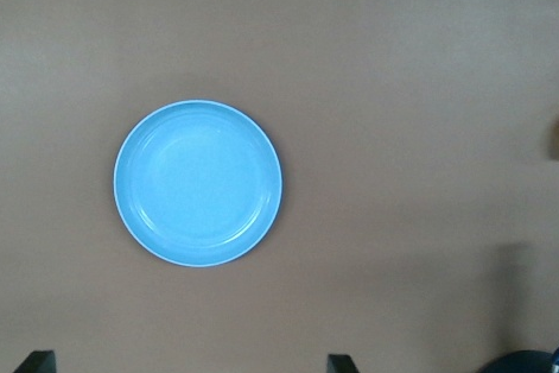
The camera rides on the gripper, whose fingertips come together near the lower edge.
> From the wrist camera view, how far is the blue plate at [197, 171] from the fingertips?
40.8 centimetres
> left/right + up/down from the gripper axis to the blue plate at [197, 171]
left 2.0 centimetres, up 4.5 centimetres
